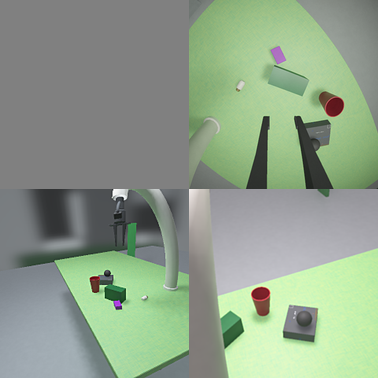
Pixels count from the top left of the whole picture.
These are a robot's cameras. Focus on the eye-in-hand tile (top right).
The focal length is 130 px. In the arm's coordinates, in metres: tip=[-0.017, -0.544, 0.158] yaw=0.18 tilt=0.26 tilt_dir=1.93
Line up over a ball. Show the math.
Ball: pixel (316, 143)
Spot straight below the gripper: (279, 79)
Offset right in the picture: about 0.151 m
Offset up in the picture: about -0.245 m
Picture right, in the arm's axes = (cos(yaw), sin(yaw)) = (cos(0.18), sin(0.18)) = (0.984, 0.179)
Picture up, in the arm's axes = (-sin(yaw), cos(yaw)) = (-0.179, 0.984)
Move = offset right * picture right + offset up * picture up = 0.151 * (0.984, 0.179) + (-0.245) * (-0.179, 0.984) = (0.192, -0.214) m
Goal = tip + move = (-0.017, -0.544) + (0.192, -0.214) = (0.175, -0.758) m
Length of the move = sqrt(0.192^2 + (-0.214)^2) = 0.288 m
Lined up to begin with (within 0.02 m)? 0.288 >= 0.02, so no
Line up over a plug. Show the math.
Plug: pixel (240, 85)
Spot straight below the gripper: (279, 79)
Offset right in the picture: about -0.142 m
Offset up in the picture: about -0.033 m
Picture right, in the arm's axes = (cos(yaw), sin(yaw)) = (cos(0.18), sin(0.18)) = (0.984, 0.179)
Picture up, in the arm's axes = (-sin(yaw), cos(yaw)) = (-0.179, 0.984)
Move = offset right * picture right + offset up * picture up = -0.142 * (0.984, 0.179) + (-0.033) * (-0.179, 0.984) = (-0.134, -0.058) m
Goal = tip + move = (-0.017, -0.544) + (-0.134, -0.058) = (-0.151, -0.602) m
Length of the move = sqrt((-0.134)^2 + (-0.058)^2) = 0.146 m
Lined up to begin with (within 0.02 m)? 0.146 >= 0.02, so no
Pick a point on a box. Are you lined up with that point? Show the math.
Box: pixel (319, 131)
Spot straight below the gripper: (279, 79)
Offset right in the picture: about 0.174 m
Offset up in the picture: about -0.217 m
Picture right, in the arm's axes = (cos(yaw), sin(yaw)) = (cos(0.18), sin(0.18)) = (0.984, 0.179)
Picture up, in the arm's axes = (-sin(yaw), cos(yaw)) = (-0.179, 0.984)
Move = offset right * picture right + offset up * picture up = 0.174 * (0.984, 0.179) + (-0.217) * (-0.179, 0.984) = (0.210, -0.182) m
Goal = tip + move = (-0.017, -0.544) + (0.210, -0.182) = (0.193, -0.726) m
Length of the move = sqrt(0.210^2 + (-0.182)^2) = 0.278 m
Lined up (within 0.02 m)? 0.278 >= 0.02, so no
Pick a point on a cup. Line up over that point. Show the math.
Cup: pixel (332, 105)
Spot straight below the gripper: (279, 79)
Offset right in the picture: about 0.211 m
Offset up in the picture: about -0.101 m
Picture right, in the arm's axes = (cos(yaw), sin(yaw)) = (cos(0.18), sin(0.18)) = (0.984, 0.179)
Picture up, in the arm's axes = (-sin(yaw), cos(yaw)) = (-0.179, 0.984)
Move = offset right * picture right + offset up * picture up = 0.211 * (0.984, 0.179) + (-0.101) * (-0.179, 0.984) = (0.226, -0.062) m
Goal = tip + move = (-0.017, -0.544) + (0.226, -0.062) = (0.209, -0.606) m
Length of the move = sqrt(0.226^2 + (-0.062)^2) = 0.234 m
Lined up to begin with (within 0.02 m)? 0.234 >= 0.02, so no
